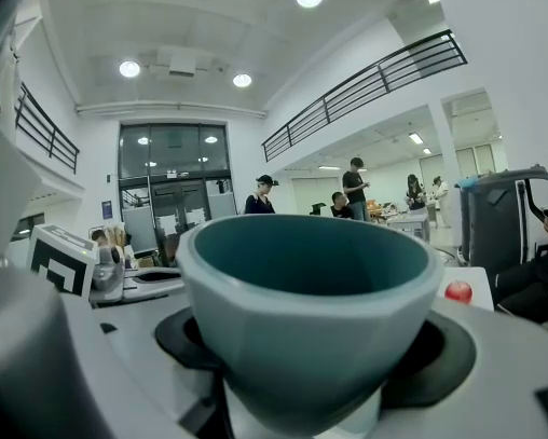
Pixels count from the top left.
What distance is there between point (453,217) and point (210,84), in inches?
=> approx 278.8 inches
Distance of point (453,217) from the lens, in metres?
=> It's roughly 1.541 metres from the lens.
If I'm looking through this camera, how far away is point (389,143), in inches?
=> Somewhere near 136.2 inches.
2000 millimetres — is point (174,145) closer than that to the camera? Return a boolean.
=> false
